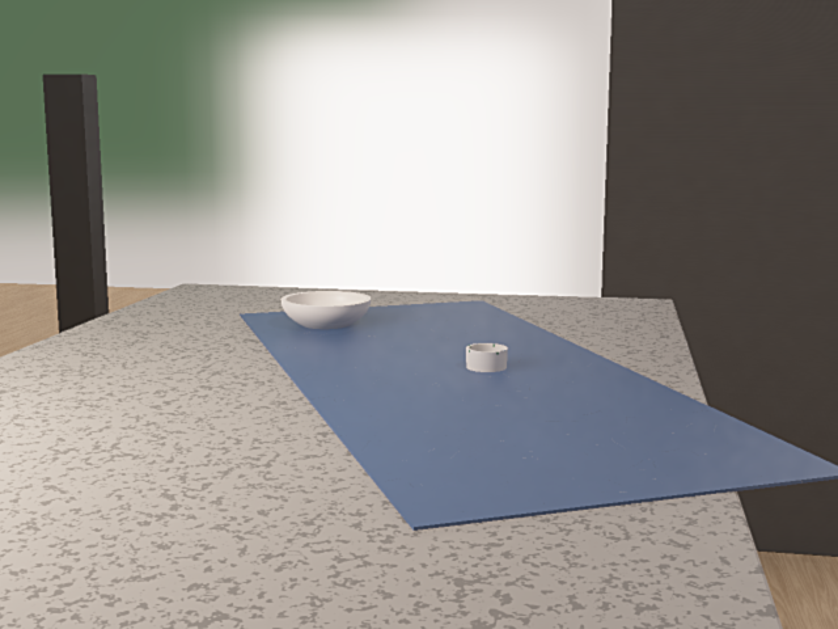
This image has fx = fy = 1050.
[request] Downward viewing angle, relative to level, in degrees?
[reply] 11
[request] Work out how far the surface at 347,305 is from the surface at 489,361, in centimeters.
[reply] 19.3
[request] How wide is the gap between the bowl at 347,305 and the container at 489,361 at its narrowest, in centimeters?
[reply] 16.3
